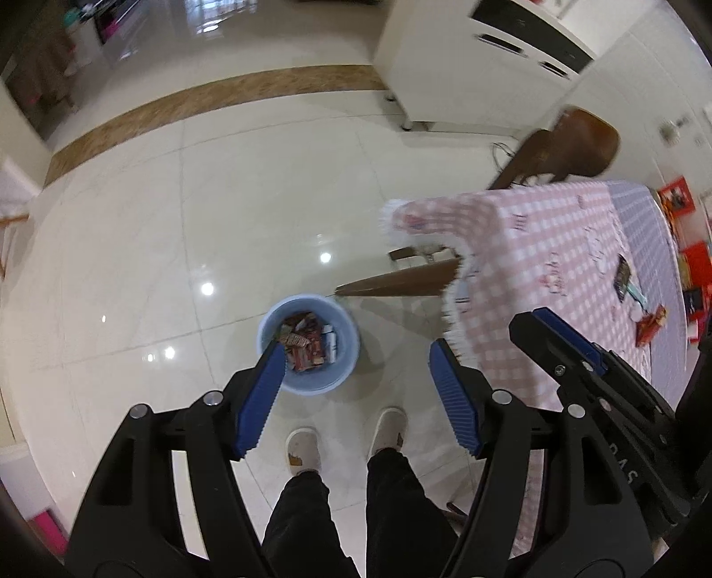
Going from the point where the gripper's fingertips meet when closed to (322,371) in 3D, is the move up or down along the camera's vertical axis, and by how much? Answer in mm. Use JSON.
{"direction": "down", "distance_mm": 249}

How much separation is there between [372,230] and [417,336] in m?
0.417

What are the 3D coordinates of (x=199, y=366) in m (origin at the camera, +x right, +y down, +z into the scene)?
(-0.513, 0.300, 0.745)

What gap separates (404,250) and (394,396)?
504 millimetres

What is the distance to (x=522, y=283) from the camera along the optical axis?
24.3 cm

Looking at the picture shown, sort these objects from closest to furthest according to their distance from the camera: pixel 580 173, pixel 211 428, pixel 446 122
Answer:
pixel 211 428
pixel 580 173
pixel 446 122

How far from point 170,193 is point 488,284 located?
1.088 meters

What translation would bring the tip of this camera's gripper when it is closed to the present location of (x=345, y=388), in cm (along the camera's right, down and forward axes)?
(-3.9, 34.2, 71.9)

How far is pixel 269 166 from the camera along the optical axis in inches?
38.20

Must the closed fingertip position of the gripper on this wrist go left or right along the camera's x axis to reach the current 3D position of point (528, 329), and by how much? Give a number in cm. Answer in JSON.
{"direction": "right", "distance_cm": 7.9}

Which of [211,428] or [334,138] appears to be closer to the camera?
[211,428]

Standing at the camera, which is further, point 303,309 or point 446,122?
point 446,122

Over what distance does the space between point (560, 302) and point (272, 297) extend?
0.795 metres

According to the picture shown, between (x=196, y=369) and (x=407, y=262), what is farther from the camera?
(x=407, y=262)

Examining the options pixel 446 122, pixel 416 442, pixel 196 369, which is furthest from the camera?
pixel 446 122

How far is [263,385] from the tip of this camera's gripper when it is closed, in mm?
53

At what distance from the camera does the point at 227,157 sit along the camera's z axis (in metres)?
0.940

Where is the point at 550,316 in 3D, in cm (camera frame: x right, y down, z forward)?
(10.4, 2.3, 12.0)

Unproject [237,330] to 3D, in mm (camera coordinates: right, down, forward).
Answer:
(-383, 179, 807)

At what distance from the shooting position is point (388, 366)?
35.41 inches

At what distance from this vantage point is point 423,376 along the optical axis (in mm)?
917

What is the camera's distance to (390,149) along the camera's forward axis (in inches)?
44.42

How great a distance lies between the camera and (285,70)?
1.146 m

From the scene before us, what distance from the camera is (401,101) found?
113.4cm

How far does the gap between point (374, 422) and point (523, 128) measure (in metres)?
1.781

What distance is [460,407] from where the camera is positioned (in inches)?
3.11

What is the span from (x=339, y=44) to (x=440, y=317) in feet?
5.692
